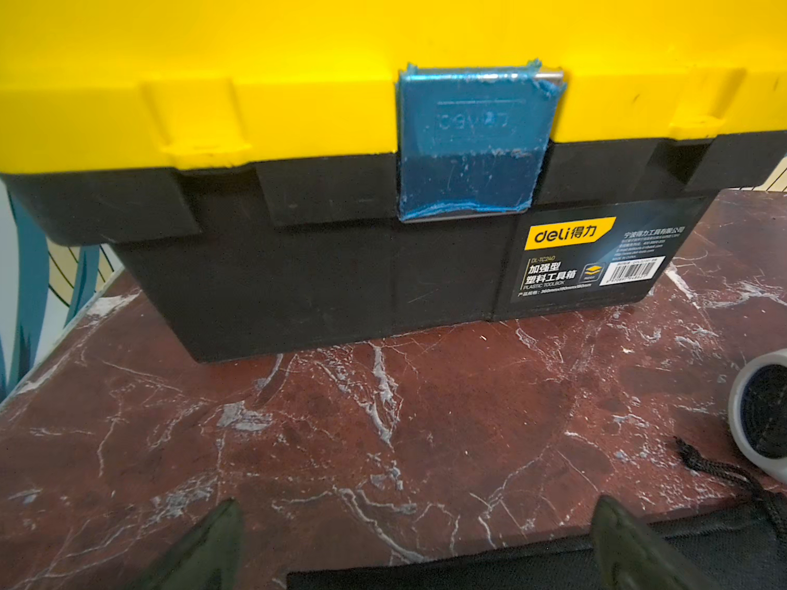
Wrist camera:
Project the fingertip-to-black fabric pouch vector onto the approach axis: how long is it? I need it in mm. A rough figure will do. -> 40mm
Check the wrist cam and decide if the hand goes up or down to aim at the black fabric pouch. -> Down
